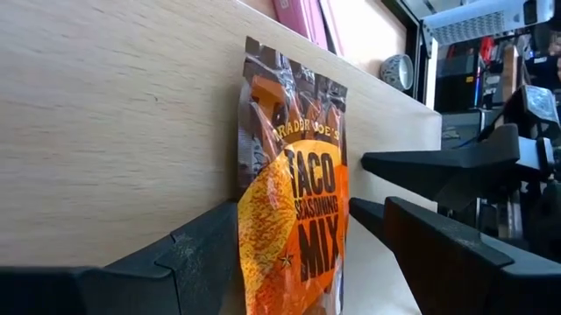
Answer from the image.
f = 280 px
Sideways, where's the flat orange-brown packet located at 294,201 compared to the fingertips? Probably 0.2 inches to the left.
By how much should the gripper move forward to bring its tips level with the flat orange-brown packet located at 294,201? Roughly 0.2 inches.
